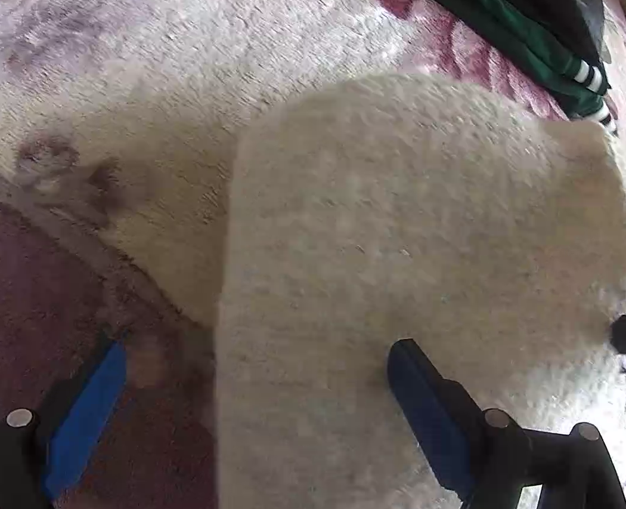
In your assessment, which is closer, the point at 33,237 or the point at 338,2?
the point at 33,237

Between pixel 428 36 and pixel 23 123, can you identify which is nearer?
pixel 23 123

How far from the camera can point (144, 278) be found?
0.192 m

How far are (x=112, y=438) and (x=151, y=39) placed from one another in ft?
0.913

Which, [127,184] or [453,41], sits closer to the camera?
[127,184]

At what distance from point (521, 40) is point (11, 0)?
53.7 centimetres

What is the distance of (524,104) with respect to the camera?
1.033 feet

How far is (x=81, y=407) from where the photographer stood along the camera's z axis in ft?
0.249

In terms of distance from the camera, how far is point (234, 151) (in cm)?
22.3

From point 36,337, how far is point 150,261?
0.280ft

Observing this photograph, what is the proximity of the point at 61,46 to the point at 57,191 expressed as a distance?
13.0 cm

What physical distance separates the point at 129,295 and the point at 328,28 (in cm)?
26.1

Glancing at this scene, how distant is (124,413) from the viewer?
175 millimetres

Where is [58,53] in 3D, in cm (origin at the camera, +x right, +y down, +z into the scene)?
(-18.8, -15.5, 19.9)

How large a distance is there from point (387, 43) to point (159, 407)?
331 millimetres

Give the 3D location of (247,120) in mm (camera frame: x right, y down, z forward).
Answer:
(-42, -89, 231)

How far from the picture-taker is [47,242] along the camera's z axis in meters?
0.177

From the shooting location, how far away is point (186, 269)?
20.1cm

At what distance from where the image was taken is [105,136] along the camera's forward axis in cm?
20.0

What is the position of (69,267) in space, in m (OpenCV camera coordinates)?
(-0.140, 0.009, 0.179)

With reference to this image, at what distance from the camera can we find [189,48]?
0.757ft
